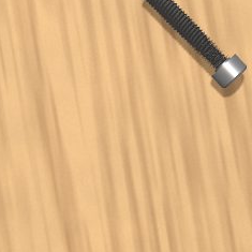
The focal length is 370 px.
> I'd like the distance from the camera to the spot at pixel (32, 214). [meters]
0.158 meters or so.
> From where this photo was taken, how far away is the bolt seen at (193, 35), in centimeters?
Depth: 15.2 centimeters.
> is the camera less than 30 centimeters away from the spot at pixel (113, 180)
Yes
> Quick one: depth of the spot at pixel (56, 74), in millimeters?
That's 161 millimeters.
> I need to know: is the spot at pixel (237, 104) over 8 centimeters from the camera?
Yes
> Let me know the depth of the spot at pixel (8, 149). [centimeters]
16.0 centimeters from the camera.
